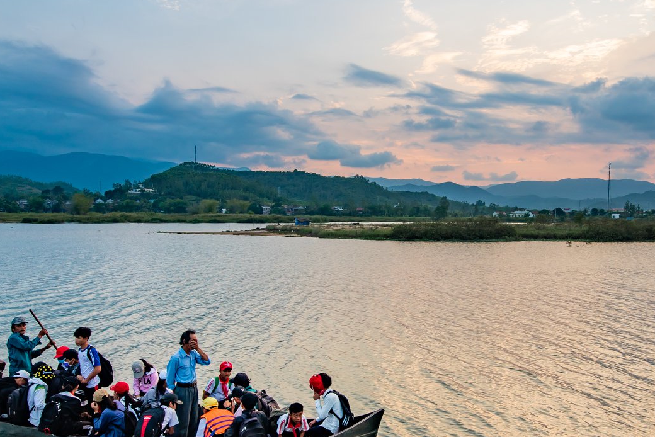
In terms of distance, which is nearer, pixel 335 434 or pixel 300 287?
pixel 335 434

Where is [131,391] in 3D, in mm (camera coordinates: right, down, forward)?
(-4702, 4322, 14507)

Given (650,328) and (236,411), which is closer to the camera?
(236,411)

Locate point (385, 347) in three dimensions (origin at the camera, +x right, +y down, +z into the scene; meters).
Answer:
(2.28, 4.98, 21.30)

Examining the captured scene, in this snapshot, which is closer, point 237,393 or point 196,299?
point 237,393

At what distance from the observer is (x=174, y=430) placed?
11872 millimetres

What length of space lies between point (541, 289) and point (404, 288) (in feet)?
29.1

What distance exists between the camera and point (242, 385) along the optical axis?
514 inches

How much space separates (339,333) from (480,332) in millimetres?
6009

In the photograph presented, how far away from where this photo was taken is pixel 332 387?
15188 millimetres

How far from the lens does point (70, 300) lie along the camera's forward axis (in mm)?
33844

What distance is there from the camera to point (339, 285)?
126 feet

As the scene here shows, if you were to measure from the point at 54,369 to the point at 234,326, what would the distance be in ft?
33.7

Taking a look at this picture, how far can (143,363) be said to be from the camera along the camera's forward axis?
14.2 metres

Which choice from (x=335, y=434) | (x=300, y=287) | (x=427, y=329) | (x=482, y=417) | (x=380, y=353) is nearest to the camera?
(x=335, y=434)

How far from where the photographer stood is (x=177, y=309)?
2996 cm

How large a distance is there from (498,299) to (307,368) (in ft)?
55.7

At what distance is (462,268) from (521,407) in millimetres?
34736

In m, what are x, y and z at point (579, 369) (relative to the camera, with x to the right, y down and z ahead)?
(8.18, 4.96, 17.33)

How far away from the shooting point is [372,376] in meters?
17.7

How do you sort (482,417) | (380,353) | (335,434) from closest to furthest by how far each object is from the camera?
(335,434), (482,417), (380,353)

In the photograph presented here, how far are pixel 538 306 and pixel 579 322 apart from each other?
451 cm

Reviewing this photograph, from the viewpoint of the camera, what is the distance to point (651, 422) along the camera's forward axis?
12753 mm
